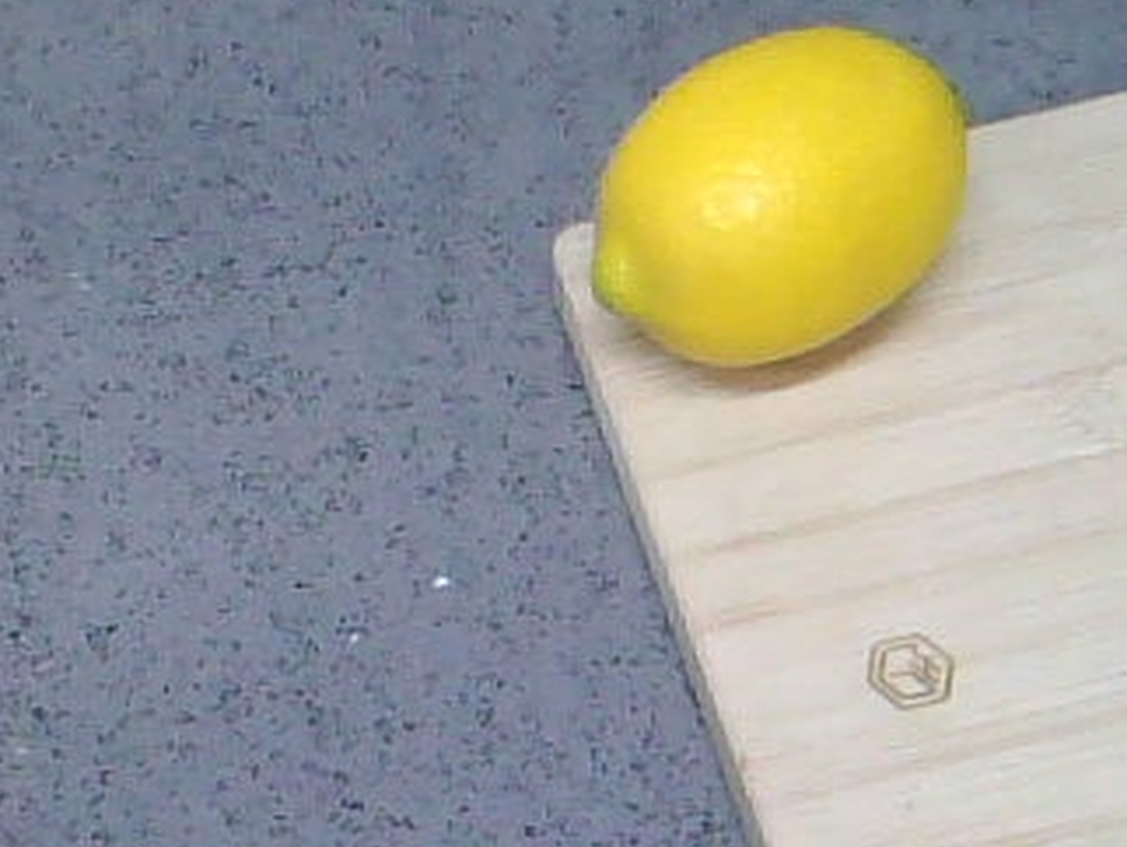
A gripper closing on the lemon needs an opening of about 0.08 m.
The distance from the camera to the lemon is 0.35 m.
